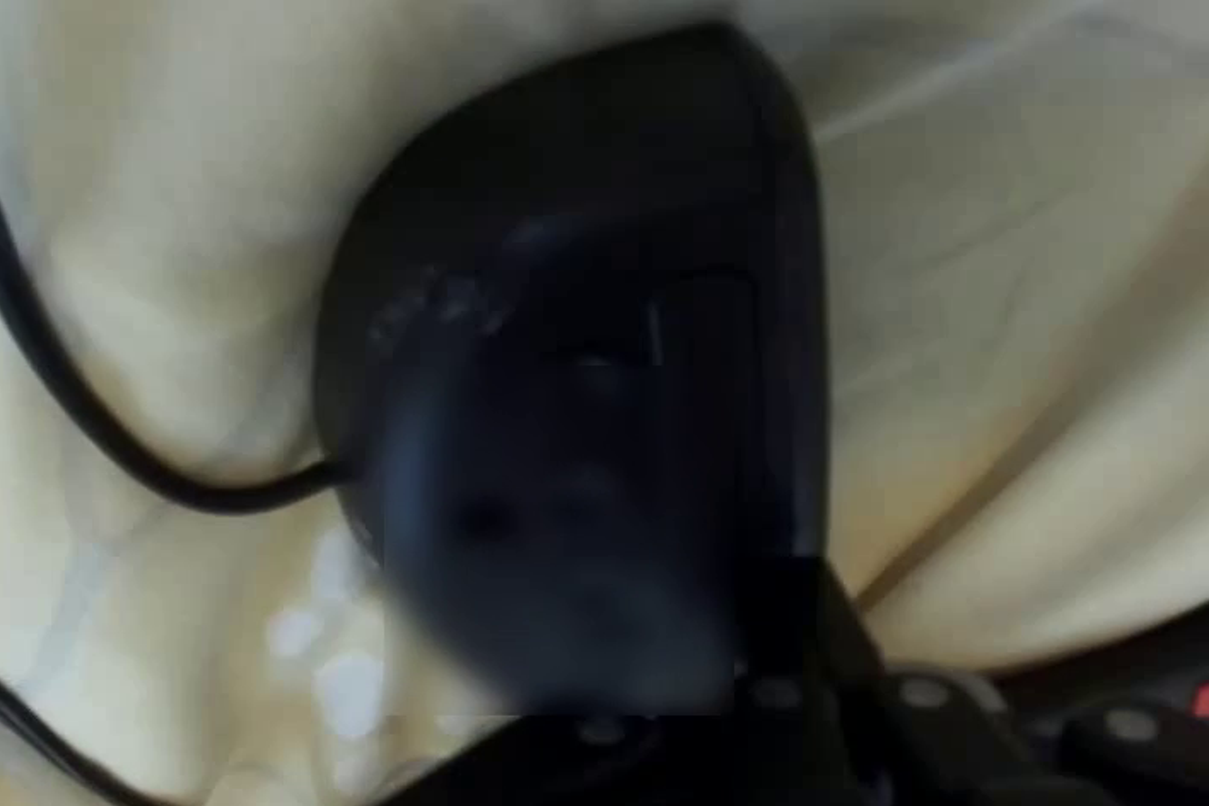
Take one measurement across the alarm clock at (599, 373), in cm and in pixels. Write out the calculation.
Actual span ~ 6.5 cm
Opposite edges: (315, 385), (824, 364)
Apparent span = sqrt((824 - 315)**2 + (385 - 364)**2) = 509 px
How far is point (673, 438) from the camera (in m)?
0.149
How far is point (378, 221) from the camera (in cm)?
15.4
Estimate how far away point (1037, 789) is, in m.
0.103
